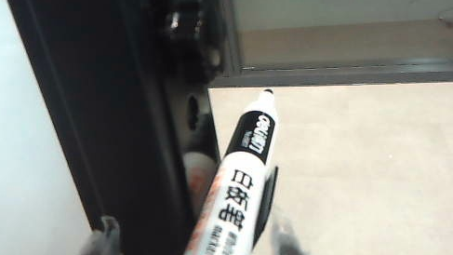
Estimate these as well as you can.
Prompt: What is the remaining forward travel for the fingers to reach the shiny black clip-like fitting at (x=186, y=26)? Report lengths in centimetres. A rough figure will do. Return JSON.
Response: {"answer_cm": 2}

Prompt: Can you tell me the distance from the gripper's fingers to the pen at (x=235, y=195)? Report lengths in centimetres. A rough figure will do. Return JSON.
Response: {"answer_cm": 2}

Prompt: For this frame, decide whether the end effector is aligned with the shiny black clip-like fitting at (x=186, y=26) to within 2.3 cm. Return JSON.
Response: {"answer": false}

